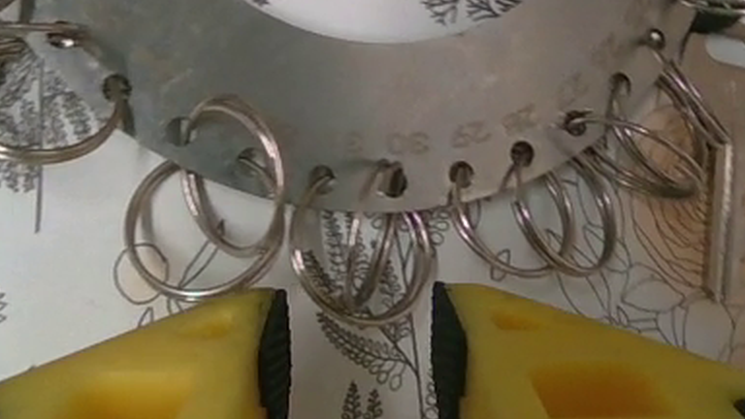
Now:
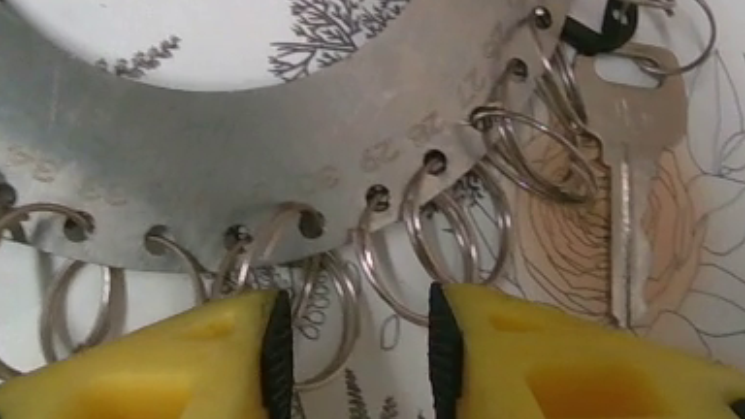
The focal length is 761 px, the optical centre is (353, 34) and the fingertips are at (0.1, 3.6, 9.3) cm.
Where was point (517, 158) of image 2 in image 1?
[626, 145]
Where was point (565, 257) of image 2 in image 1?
[672, 226]
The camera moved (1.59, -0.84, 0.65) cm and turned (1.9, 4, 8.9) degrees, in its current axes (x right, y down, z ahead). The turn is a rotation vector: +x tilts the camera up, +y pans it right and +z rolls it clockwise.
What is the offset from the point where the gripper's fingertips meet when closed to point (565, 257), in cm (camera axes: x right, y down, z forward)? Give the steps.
In image 1: (672, 226)
Lens distortion: small
Without the rotation = (672, 226) rotated by (-1.9, -4, -8.9) degrees = (641, 201)
Parallax in x = 641 − 565 = 76 px
Pixels from centre = 641 − 353 = 288 px
Depth = (focal length × move right − pixels from centre × move ahead) ÷ parallax = (761 × 1.59 − 288 × 0.65) ÷ 76 = (1209.99 − 187.2) ÷ 76 = 1022.79 ÷ 76 = 13.5 cm
Right of the camera = (x − centre x) × depth ÷ focal length = (565 − 353) × 13.5 ÷ 761 = 3.8 cm
Down from the camera = (y − centre y) × depth ÷ focal length = (257 − 34) × 13.5 ÷ 761 = 4.0 cm
Offset = (right, down, depth) − fingertips = (3.8, 4.0, 13.5) − (0.1, 3.6, 9.3) = (3.7, 0.4, 4.2) cm
Between the fingers? no
